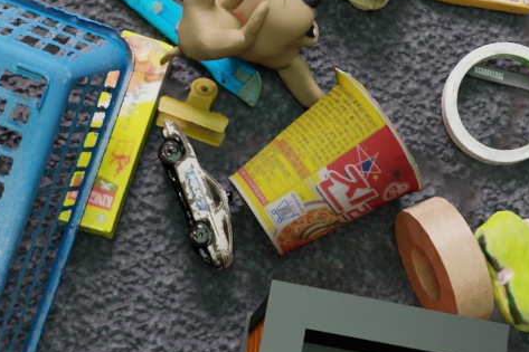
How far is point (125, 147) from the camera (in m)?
0.73
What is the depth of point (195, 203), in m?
0.71
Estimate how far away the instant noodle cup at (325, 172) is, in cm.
73.0
